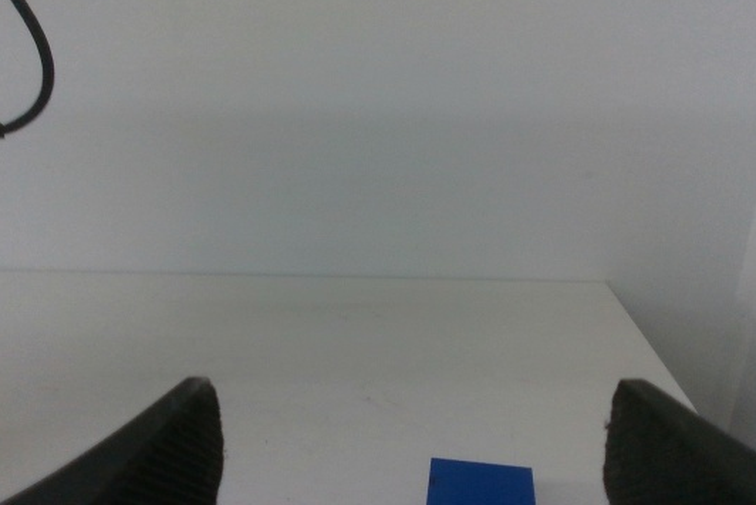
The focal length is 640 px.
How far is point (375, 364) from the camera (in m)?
0.505
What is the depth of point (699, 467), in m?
0.088
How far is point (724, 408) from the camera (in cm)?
68.1
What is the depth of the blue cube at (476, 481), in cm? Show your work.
Actual span ≈ 5.2 cm
Edge pixels: (429, 481), (533, 481)
Apparent span = 533 - 429 = 104 px
Depth = focal length × actual span / apparent span = 640 × 5.2 / 104 = 32.0 cm
